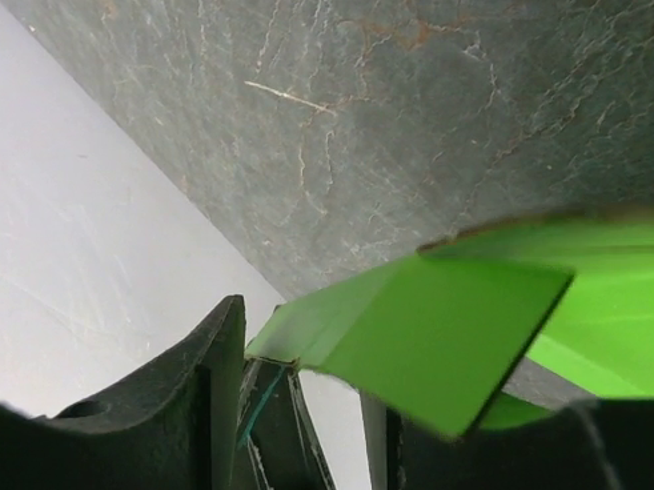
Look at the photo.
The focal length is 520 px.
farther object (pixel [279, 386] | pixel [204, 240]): Pixel [204, 240]
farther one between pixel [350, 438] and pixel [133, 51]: Pixel [350, 438]
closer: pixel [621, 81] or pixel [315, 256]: Pixel [621, 81]
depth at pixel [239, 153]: 376 millimetres
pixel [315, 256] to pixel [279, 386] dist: 241 millimetres
